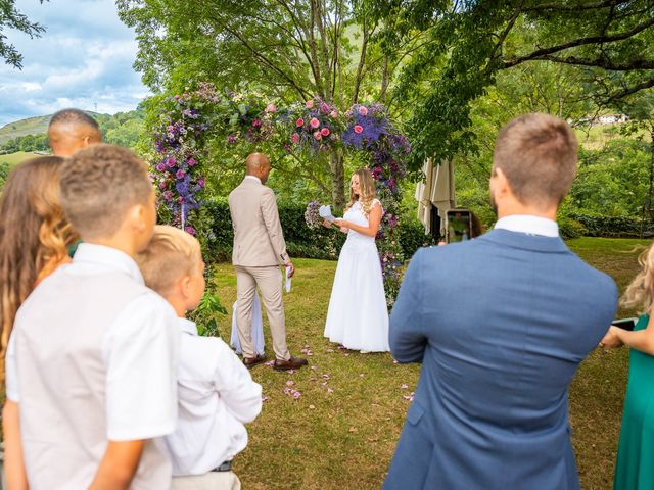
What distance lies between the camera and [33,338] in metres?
1.30

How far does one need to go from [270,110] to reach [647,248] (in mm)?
4230

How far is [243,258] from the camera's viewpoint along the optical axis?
5.48m

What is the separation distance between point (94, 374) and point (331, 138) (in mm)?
5158

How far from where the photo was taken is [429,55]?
27.5ft

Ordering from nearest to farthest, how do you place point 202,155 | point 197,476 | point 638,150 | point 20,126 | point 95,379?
point 95,379 < point 197,476 < point 202,155 < point 20,126 < point 638,150

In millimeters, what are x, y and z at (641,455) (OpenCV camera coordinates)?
(1489, 1000, 2266)

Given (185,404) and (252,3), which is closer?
(185,404)

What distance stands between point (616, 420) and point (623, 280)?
23.5 feet

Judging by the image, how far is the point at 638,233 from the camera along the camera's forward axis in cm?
1981

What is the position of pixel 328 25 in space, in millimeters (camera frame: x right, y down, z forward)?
(48, -6939, 15070)

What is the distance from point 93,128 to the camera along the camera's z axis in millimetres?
2752

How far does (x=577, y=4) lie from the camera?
7945 millimetres

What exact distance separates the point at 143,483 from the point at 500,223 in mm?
1374

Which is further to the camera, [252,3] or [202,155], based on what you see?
[252,3]

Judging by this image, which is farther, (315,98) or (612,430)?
(315,98)

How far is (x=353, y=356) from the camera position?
6141mm

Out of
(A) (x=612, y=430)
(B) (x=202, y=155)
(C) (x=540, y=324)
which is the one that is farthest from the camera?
(B) (x=202, y=155)

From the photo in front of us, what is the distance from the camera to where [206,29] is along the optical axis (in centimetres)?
1327

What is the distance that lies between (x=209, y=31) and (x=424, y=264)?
44.9 feet

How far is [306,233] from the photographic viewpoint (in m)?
16.0

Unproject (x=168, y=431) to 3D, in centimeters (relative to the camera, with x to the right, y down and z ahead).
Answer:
(-42, 49, 126)

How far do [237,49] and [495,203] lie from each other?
44.1ft
